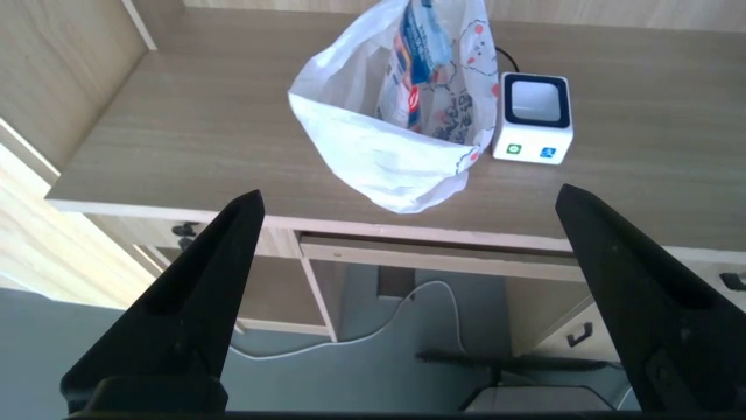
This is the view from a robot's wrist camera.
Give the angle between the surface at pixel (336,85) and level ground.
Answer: about 65 degrees
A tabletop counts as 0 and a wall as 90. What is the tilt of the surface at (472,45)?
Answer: about 48 degrees
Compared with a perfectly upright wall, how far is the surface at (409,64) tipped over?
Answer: about 21 degrees
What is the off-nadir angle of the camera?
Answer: about 34 degrees
